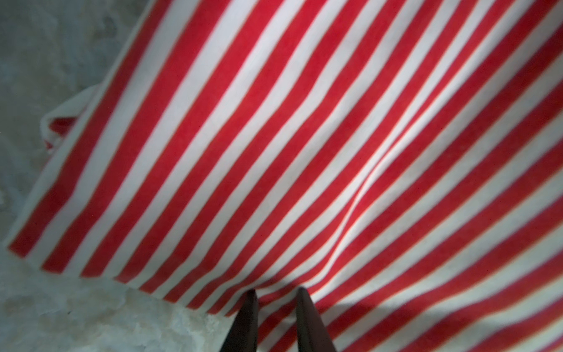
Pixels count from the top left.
What is the distance between the camera and point (212, 223) (mm)? 81 mm.
Distance of point (514, 82) from camera < 100 mm? Yes or no? Yes.
Distance of point (53, 318) from the lens (mm)? 101 mm.
